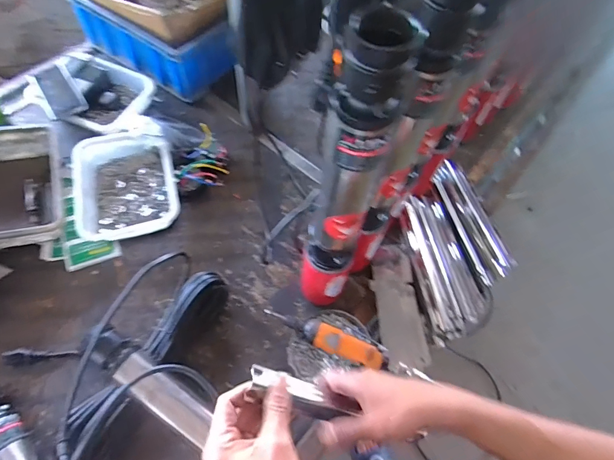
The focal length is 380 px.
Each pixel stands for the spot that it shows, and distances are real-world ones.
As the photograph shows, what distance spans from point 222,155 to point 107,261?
0.323 m

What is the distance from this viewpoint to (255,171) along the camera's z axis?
852mm

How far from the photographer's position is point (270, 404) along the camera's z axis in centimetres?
36.1

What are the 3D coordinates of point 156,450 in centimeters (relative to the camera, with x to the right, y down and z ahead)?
(-23.5, 34.4, 59.1)

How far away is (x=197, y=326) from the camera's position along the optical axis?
684 millimetres

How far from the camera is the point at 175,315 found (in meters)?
0.655

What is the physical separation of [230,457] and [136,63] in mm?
999

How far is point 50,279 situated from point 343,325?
56.1 centimetres

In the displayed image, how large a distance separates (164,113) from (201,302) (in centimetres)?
52.6

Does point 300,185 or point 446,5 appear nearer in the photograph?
point 446,5

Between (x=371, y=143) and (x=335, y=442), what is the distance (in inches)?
11.46

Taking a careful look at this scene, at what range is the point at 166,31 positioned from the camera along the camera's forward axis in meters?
0.844

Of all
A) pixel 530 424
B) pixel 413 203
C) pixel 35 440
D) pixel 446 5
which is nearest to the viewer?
pixel 446 5

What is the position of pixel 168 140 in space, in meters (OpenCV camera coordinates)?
(-0.302, -0.196, 0.819)

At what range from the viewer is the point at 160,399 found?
1.848ft

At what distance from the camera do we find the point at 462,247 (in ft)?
2.605

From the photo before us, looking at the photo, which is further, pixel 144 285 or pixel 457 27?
pixel 144 285

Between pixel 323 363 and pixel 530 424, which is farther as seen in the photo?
pixel 323 363

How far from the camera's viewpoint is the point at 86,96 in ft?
2.767

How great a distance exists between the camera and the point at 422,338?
696mm

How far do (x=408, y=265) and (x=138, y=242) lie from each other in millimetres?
545

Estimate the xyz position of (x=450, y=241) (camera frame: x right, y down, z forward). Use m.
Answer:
(0.300, 0.023, 0.802)

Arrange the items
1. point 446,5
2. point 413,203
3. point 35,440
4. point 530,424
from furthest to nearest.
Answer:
point 413,203
point 35,440
point 530,424
point 446,5
